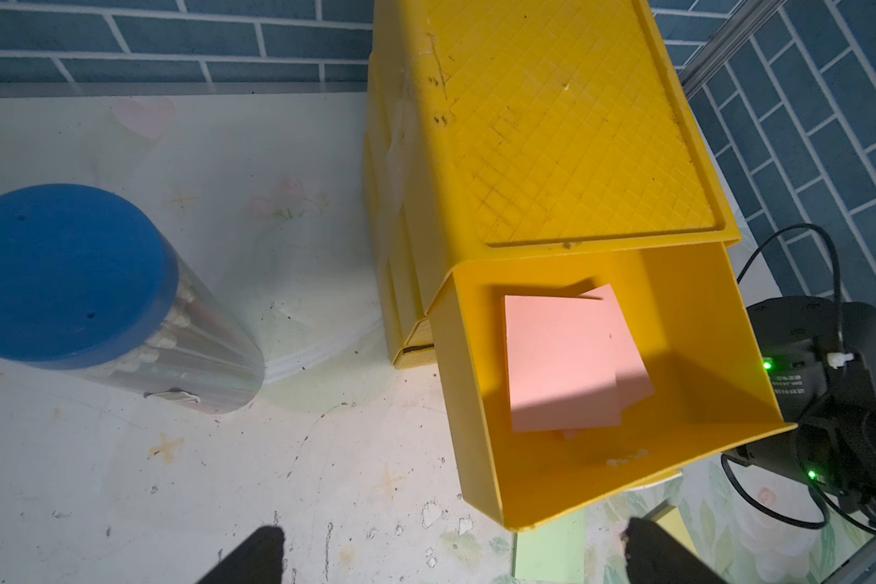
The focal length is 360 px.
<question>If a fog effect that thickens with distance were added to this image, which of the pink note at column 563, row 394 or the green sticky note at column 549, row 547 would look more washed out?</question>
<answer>The green sticky note</answer>
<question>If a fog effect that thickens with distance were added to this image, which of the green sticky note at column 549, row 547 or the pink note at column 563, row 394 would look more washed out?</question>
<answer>The green sticky note</answer>
